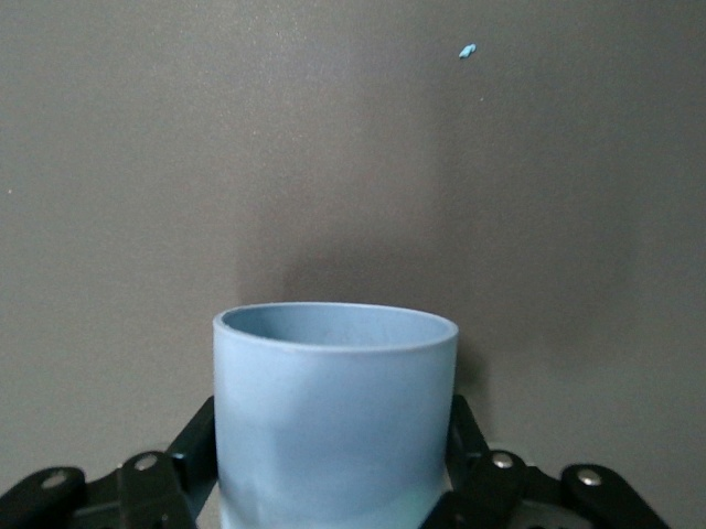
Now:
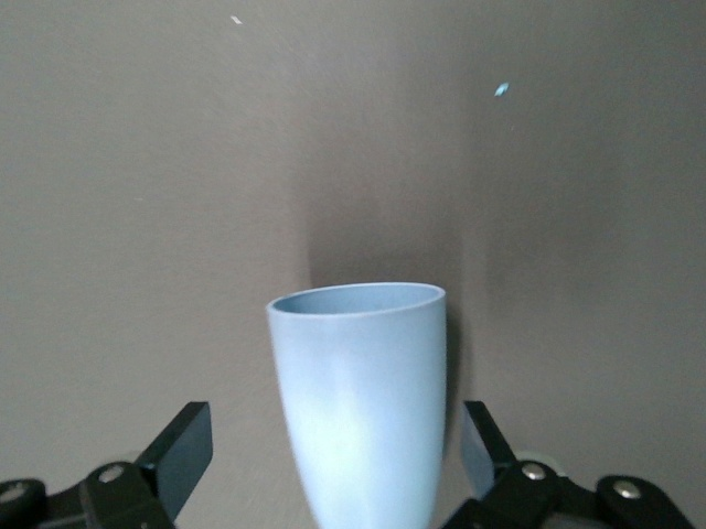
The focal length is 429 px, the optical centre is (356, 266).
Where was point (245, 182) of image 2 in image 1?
[145, 166]
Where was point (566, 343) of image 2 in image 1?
[558, 374]
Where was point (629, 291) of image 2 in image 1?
[640, 306]
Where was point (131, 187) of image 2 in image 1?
[2, 174]
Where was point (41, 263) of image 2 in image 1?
out of view
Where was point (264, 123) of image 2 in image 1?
[169, 91]
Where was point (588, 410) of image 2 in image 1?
[587, 462]
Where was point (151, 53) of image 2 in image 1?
[25, 0]
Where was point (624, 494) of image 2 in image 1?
on the gripper
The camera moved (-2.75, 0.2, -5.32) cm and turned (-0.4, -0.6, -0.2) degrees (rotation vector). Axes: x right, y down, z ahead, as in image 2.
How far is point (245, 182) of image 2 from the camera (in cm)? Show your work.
In image 1: (145, 166)
Lens distortion: small
Without the rotation = (145, 166) rotated by (0.4, 0.6, 0.2) degrees = (151, 163)
Disparity in x = 151 - 245 = -94 px
Pixels from centre = 151 - 356 = -205 px
Depth = (focal length * move right - pixels from centre * move ahead) / disparity = (429 * (-2.75) - (-205) * (-5.32)) / (-94) = (-1179.75 - 1090.6) / (-94) = -2270.35 / (-94) = 24.2 cm
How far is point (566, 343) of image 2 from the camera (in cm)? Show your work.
In image 1: (558, 374)
Lens distortion: small
Without the rotation = (558, 374) rotated by (0.4, 0.6, 0.2) degrees = (563, 372)
Disparity in y = 372 - 343 = 29 px
Pixels from centre = 372 - 266 = 106 px
Depth = (focal length * move down - pixels from centre * move ahead) / disparity = (429 * 0.2 - 106 * (-5.32)) / 29 = (85.8 - (-563.92)) / 29 = 649.72 / 29 = 22.4 cm
